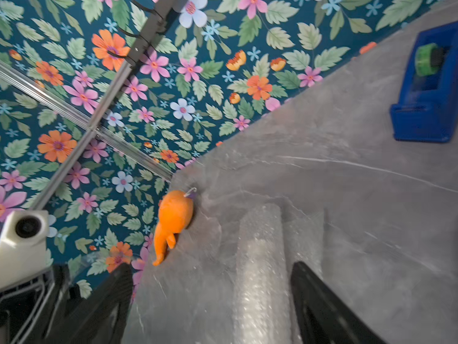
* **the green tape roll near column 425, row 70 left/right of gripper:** right
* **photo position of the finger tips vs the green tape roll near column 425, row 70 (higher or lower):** lower
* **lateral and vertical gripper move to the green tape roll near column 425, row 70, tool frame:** 11.9 in to the right; 2.4 in up
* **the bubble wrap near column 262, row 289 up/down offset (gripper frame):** 8.7 in down
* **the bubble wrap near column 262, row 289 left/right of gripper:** right
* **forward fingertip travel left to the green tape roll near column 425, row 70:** 9.5 in
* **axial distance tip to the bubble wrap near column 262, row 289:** 5.2 in
